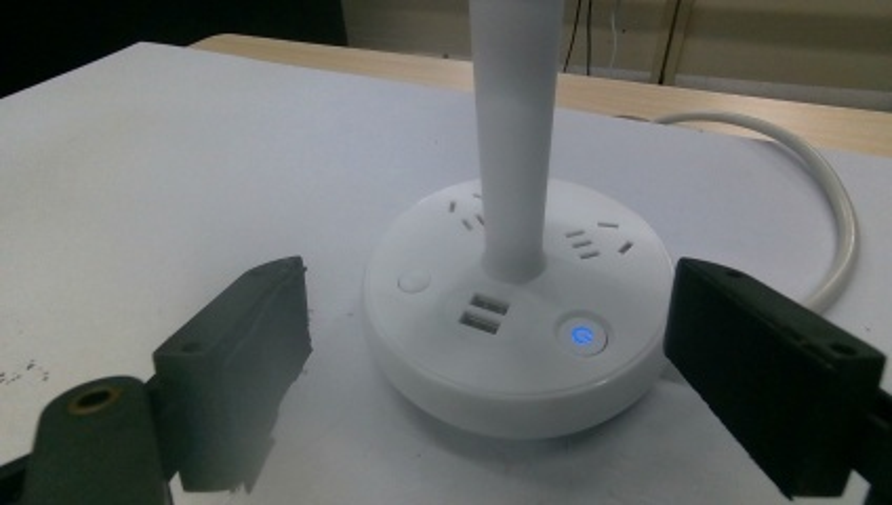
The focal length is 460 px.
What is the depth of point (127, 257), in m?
0.24
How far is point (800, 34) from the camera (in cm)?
109.0
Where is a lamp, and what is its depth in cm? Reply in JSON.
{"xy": [516, 306], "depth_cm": 15.5}
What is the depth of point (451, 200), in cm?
20.1
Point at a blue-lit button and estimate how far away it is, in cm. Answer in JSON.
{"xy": [583, 335], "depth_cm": 14.3}
